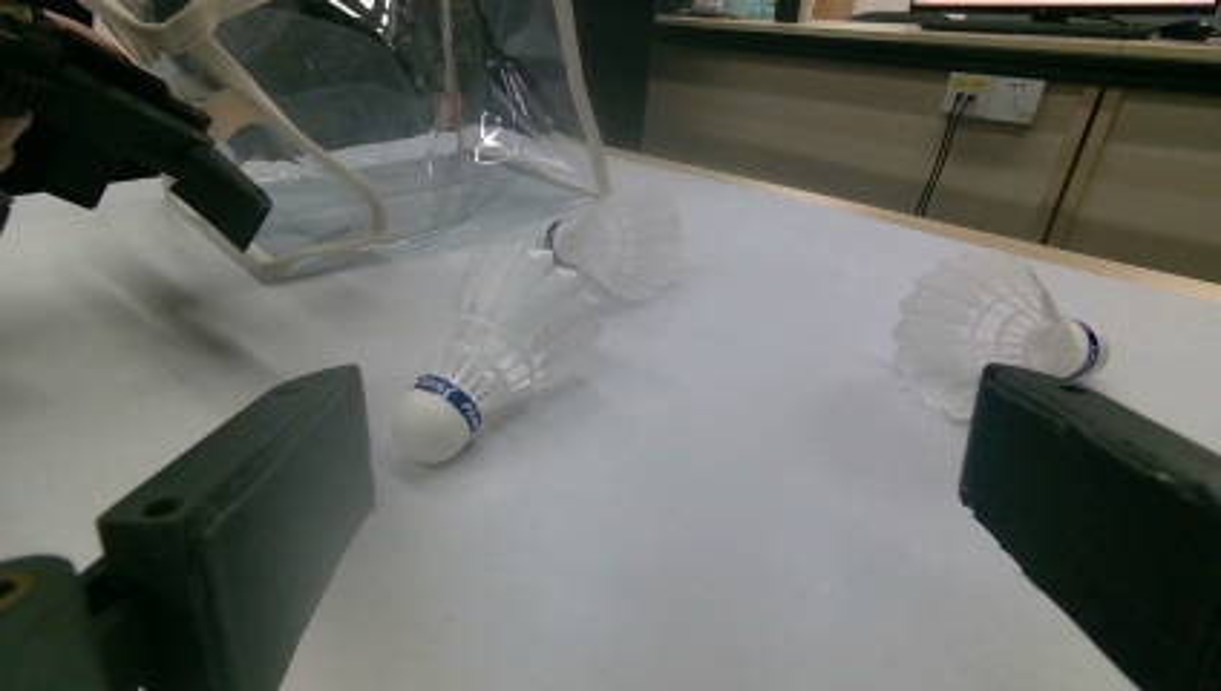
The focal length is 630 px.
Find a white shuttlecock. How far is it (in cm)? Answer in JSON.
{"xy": [528, 323], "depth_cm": 22.1}
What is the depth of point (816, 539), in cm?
18.3
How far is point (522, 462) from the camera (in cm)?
21.2
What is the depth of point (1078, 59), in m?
1.167
